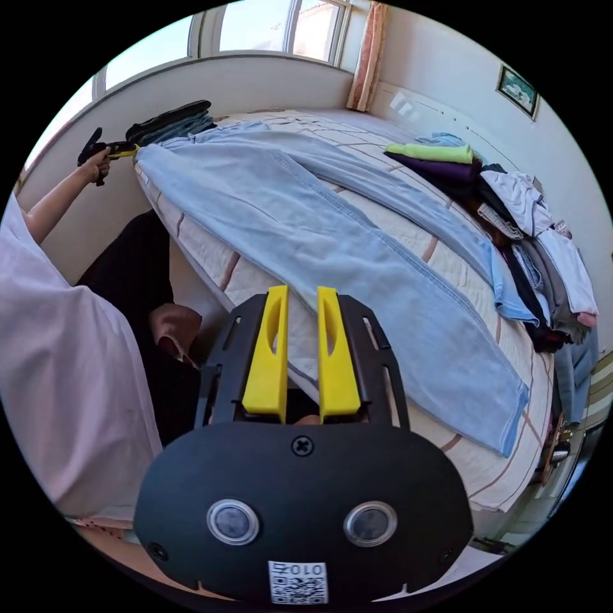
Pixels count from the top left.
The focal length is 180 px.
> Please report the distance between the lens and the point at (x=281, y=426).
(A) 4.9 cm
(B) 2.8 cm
A
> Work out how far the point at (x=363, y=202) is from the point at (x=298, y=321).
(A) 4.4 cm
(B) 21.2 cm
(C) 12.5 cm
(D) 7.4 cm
B
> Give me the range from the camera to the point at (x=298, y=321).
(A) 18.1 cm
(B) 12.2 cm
A
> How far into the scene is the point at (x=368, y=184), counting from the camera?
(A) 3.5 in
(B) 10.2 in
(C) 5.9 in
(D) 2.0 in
B
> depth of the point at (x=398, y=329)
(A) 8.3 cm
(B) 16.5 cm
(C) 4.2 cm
B
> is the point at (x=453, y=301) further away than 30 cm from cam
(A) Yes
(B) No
B
